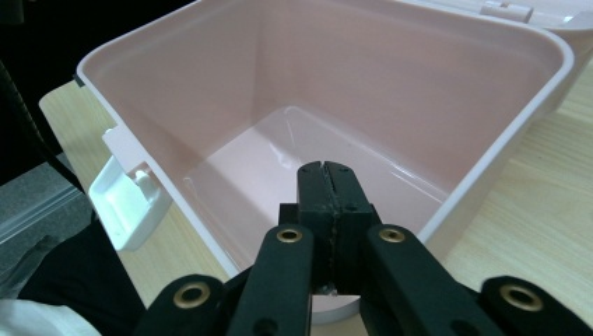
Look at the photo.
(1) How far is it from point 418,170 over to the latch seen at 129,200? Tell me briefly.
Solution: Around 19.8 centimetres, point to point.
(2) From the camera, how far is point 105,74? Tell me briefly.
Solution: Somewhere near 19.7 centimetres.
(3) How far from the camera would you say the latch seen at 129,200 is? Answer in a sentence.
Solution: The camera is 13.0 centimetres from the latch seen at 129,200.
